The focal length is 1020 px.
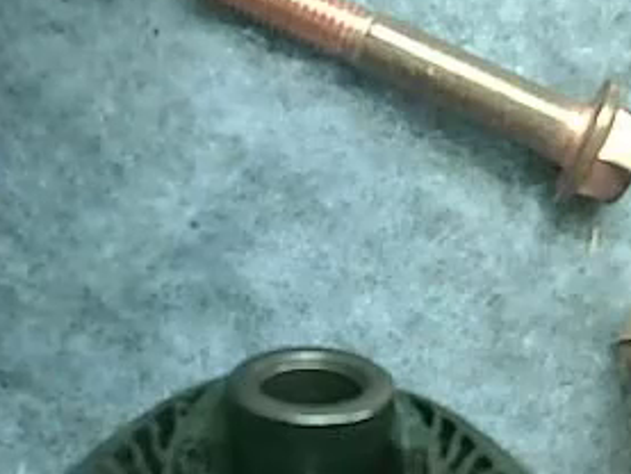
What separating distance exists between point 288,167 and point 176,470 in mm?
64

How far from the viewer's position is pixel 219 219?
16.0 cm

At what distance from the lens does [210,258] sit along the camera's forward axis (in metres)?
0.160

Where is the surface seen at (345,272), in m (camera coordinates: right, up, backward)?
(0.005, -0.006, -0.160)

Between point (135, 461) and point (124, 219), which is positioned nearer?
point (135, 461)

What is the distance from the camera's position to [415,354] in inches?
6.27

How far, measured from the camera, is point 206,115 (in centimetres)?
16.1

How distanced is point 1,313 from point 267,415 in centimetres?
6.2

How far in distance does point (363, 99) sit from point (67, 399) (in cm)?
6.5

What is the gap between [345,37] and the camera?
15.7 cm

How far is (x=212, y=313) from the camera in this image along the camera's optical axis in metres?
0.159

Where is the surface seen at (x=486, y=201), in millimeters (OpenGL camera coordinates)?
(27, 6, -162)

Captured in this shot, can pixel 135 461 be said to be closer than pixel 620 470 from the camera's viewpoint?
Yes

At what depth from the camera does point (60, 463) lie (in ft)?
0.512

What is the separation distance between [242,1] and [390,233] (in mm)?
43

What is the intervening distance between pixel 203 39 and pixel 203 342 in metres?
0.047

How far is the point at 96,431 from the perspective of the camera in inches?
6.17

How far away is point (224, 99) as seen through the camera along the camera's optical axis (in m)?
0.162

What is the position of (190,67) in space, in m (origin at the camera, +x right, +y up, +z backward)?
(-0.020, 0.027, -0.162)

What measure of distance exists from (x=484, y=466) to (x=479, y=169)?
0.206 feet
